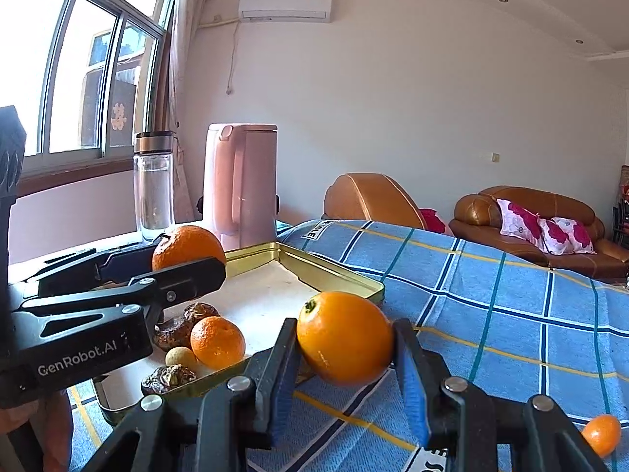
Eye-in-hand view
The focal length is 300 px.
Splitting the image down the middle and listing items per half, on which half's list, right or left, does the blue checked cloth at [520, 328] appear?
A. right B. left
A. right
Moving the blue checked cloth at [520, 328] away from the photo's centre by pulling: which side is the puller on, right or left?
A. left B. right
B. right
